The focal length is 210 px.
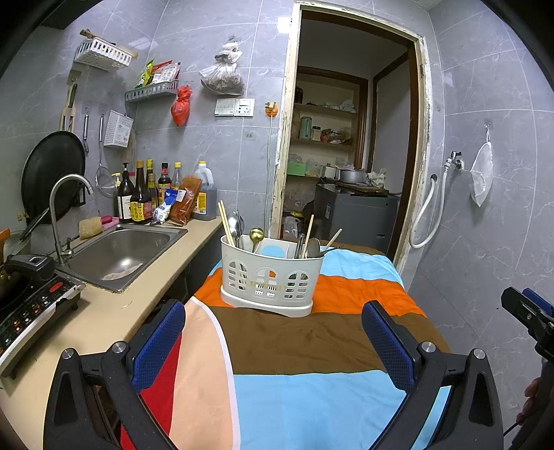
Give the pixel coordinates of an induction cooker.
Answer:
(28, 305)

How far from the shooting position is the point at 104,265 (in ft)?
2.046

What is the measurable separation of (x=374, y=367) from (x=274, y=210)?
31.58 inches

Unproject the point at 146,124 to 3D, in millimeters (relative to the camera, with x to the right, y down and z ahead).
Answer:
(-644, -588, 816)

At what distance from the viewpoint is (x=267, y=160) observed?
2.924ft

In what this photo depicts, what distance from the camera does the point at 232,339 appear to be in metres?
0.323

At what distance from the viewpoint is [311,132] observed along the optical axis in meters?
2.009

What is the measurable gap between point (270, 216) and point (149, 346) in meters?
0.931

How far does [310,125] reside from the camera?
6.483 feet

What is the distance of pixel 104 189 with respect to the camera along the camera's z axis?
69.4 centimetres

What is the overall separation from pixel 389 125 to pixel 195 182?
162.2 cm

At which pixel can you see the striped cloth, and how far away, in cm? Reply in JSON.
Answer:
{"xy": [312, 346], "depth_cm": 32.0}

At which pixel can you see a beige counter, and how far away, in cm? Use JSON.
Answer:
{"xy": [114, 312], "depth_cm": 31.7}

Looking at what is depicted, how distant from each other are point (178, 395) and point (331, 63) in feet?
8.609

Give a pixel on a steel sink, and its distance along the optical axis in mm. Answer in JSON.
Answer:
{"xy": [121, 249], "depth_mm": 719}

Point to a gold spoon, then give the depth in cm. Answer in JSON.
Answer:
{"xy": [256, 234], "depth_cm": 41.9}

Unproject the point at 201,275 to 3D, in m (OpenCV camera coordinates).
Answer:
(-0.383, 0.180, 1.078)

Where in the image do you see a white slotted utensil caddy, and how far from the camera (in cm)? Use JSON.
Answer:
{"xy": [270, 280], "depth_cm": 36.9}

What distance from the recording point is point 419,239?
38.30 inches

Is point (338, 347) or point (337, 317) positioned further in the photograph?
point (337, 317)

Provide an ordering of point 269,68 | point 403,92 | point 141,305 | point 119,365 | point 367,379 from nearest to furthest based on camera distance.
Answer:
point 119,365
point 367,379
point 141,305
point 269,68
point 403,92

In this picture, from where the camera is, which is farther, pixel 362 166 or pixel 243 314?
pixel 362 166

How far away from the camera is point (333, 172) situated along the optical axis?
80.90 inches
